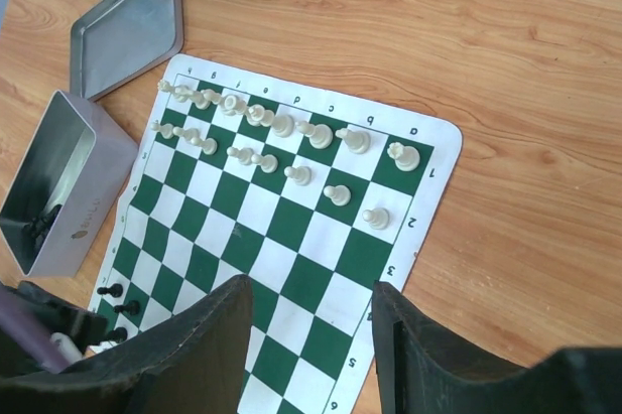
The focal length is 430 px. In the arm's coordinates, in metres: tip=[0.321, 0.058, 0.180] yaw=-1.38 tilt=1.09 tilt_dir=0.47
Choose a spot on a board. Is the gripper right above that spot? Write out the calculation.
Board: at (217, 220)
Where the gripper would land: (437, 293)
Offset right in the picture: about -0.202 m
Offset up in the picture: about 0.068 m
Picture right, in the arm's axes = (cos(yaw), sin(yaw)) = (cos(-1.38), sin(-1.38)) = (0.190, -0.982)
Picture up, in the arm's axes = (-sin(yaw), cos(yaw)) = (0.982, 0.190)
Move = offset right * picture right + offset up * picture up = -0.202 * (0.190, -0.982) + 0.068 * (0.982, 0.190) = (0.028, 0.211) m
Target = tip + move = (0.321, 0.058) + (0.028, 0.211) = (0.349, 0.269) m
Distance to move = sqrt(0.028^2 + 0.211^2) = 0.213 m
Lined up (within 0.02 m)? 0.213 >= 0.02, so no
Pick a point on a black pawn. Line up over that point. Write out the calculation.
Black pawn: at (131, 307)
Where the gripper would land: (437, 293)
Offset right in the picture: about -0.316 m
Offset up in the picture: about -0.012 m
Picture right, in the arm's axes = (cos(yaw), sin(yaw)) = (cos(-1.38), sin(-1.38)) = (0.190, -0.982)
Picture up, in the arm's axes = (-sin(yaw), cos(yaw)) = (0.982, 0.190)
Move = offset right * picture right + offset up * picture up = -0.316 * (0.190, -0.982) + (-0.012) * (0.982, 0.190) = (-0.072, 0.308) m
Target = tip + move = (0.321, 0.058) + (-0.072, 0.308) = (0.249, 0.366) m
Distance to move = sqrt((-0.072)^2 + 0.308^2) = 0.316 m
Lined up before the move (within 0.02 m)? 0.316 >= 0.02, so no
